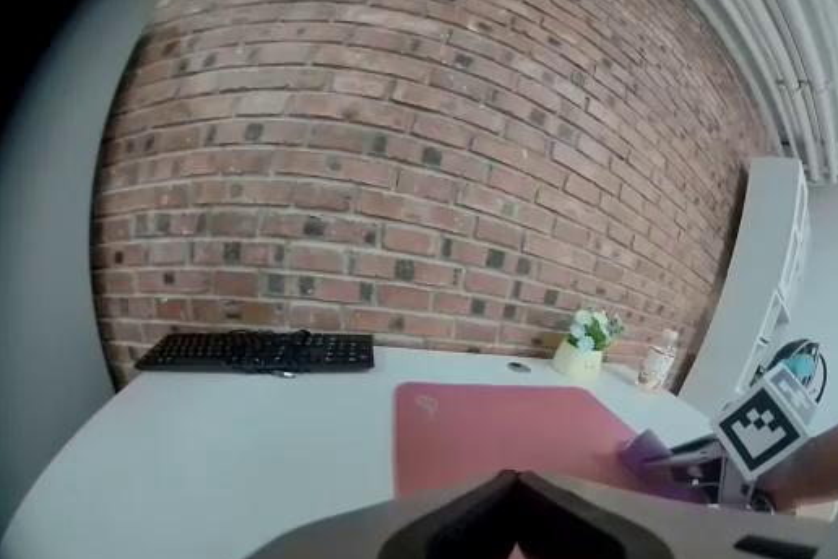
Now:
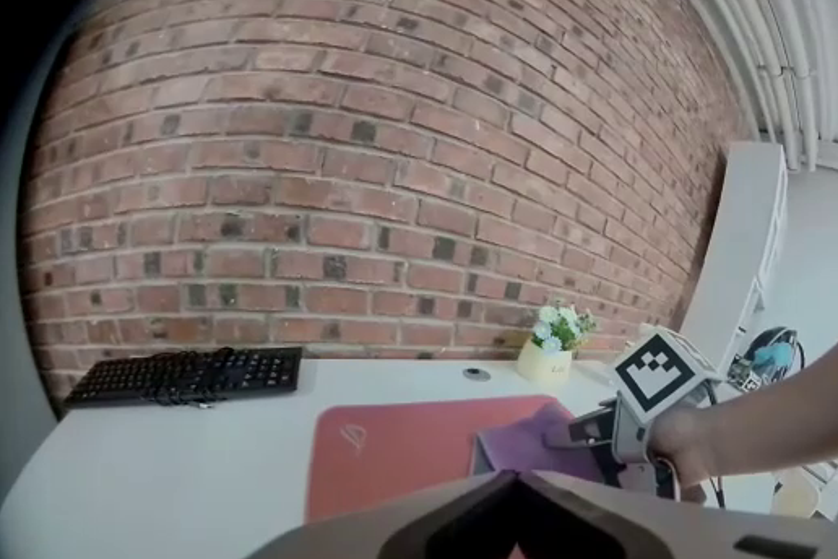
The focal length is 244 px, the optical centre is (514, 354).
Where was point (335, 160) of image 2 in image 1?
[407, 178]
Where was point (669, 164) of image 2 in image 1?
[692, 183]
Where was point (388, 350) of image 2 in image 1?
[444, 343]
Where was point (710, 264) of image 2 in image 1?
[732, 276]
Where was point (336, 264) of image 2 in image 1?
[406, 267]
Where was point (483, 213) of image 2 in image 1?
[528, 230]
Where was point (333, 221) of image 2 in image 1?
[405, 231]
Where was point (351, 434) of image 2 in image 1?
[425, 403]
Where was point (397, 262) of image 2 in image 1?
[456, 268]
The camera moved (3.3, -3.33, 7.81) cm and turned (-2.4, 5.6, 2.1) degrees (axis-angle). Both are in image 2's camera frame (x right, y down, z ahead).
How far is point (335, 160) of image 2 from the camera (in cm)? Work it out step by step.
In image 1: (407, 178)
Lens distortion: too large to triangulate
Depth: about 27.5 cm
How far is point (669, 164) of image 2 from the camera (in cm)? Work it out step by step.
In image 1: (692, 183)
Lens distortion: too large to triangulate
Depth: about 65.6 cm
